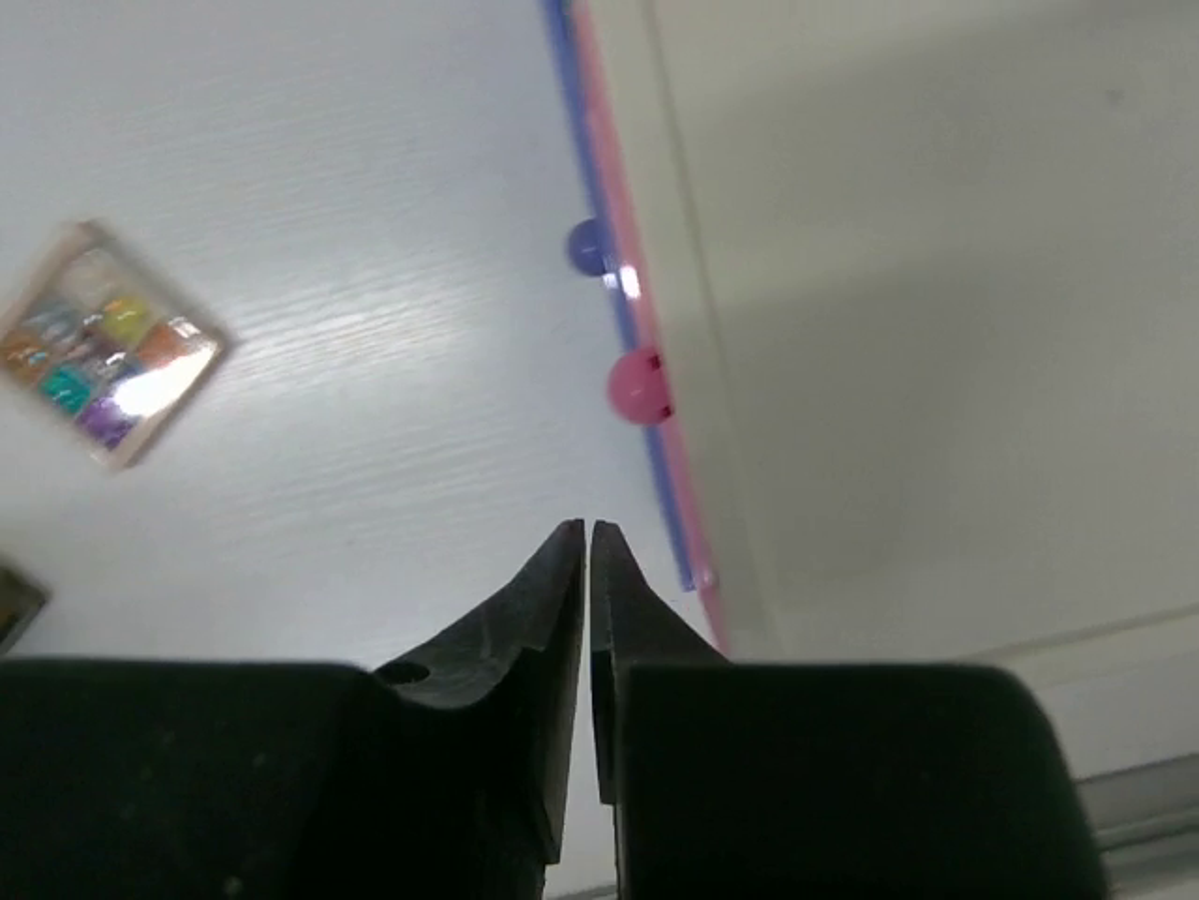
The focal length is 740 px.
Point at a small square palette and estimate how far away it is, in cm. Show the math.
Position in the image: (102, 342)
Endpoints: (32, 283), (177, 411)
Apparent size = sqrt((177 - 32)**2 + (411 - 283)**2) = 193 px
Actual size ~ 7.1 cm
Depth = focal length * actual size / apparent size = 740 * 7.1 / 193 = 27.2 cm
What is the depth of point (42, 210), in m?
0.278
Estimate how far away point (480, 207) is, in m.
0.283
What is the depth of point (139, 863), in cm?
2.9
